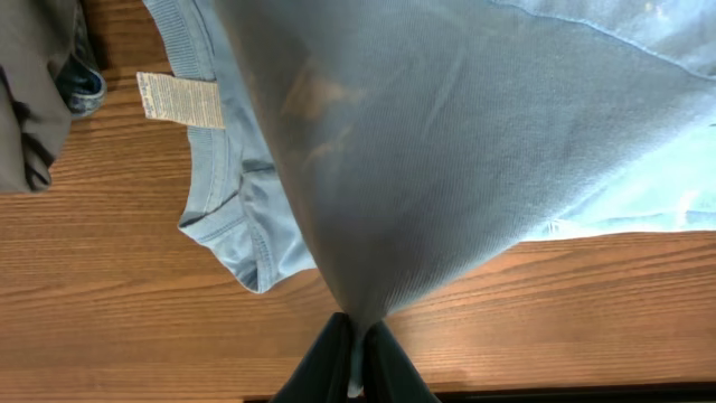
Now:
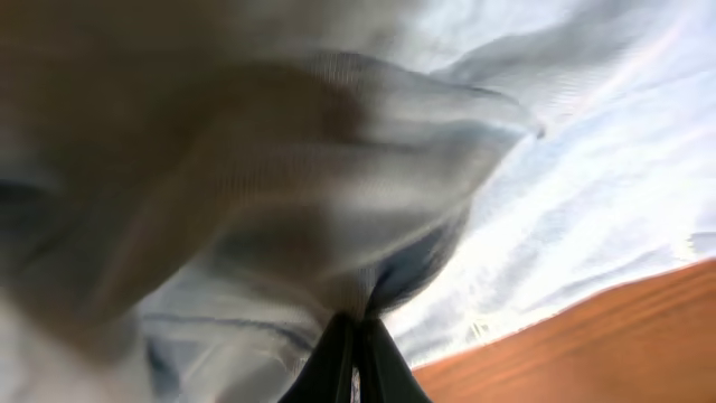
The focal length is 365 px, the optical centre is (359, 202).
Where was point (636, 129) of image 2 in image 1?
[680, 137]
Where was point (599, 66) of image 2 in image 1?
[676, 97]
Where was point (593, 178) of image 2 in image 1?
[648, 158]
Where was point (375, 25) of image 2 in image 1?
[591, 44]
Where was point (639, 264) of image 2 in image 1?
[651, 226]
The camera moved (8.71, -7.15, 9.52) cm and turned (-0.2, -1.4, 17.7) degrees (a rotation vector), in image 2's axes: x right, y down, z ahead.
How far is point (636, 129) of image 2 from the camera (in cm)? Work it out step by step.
Match in image 1: (680, 137)
Lens distortion: small
With the camera's turn undone = (680, 137) rotated by (0.2, 1.4, -17.7) degrees = (660, 36)
Shift in y = 36 - 129 = -93 px
Pixels from centre = 36 - 202 = -166 px
Depth = (focal length · move down - pixels from centre · move ahead) / shift = (365 · (-7.15) - (-166) · 9.52) / (-93) = (-2609.75 - (-1580.32)) / (-93) = -1029.43 / (-93) = 11.1 cm
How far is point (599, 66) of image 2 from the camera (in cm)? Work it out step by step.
Match in image 1: (676, 97)
Lens distortion: small
With the camera's turn undone = (676, 97) rotated by (0.2, 1.4, -17.7) degrees = (644, -1)
Shift in y = -1 - 66 = -67 px
Pixels from centre = -1 - 202 = -203 px
Depth = (focal length · move down - pixels from centre · move ahead) / shift = (365 · (-7.15) - (-203) · 9.52) / (-67) = (-2609.75 - (-1932.56)) / (-67) = -677.19 / (-67) = 10.1 cm
